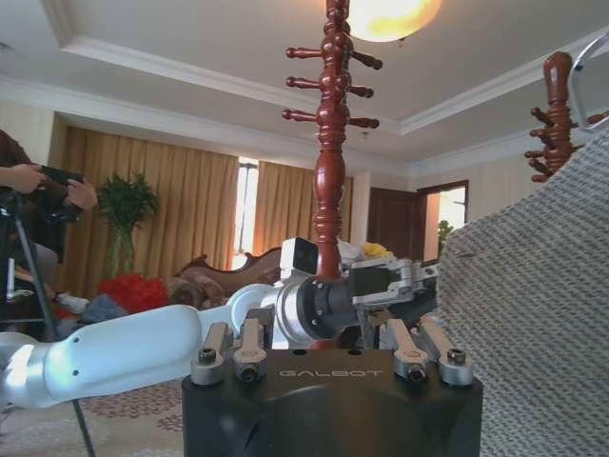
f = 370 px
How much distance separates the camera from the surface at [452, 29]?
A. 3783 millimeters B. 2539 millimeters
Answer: B.
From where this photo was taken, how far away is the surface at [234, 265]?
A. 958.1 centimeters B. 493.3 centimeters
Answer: B.
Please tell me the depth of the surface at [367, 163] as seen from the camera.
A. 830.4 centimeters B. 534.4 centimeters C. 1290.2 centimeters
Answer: B.
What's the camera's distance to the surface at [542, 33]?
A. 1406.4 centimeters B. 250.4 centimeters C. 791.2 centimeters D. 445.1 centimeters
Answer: B.
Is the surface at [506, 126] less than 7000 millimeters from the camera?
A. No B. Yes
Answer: B.
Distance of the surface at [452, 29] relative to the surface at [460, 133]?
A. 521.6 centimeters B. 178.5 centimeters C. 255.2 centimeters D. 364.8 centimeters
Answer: B.
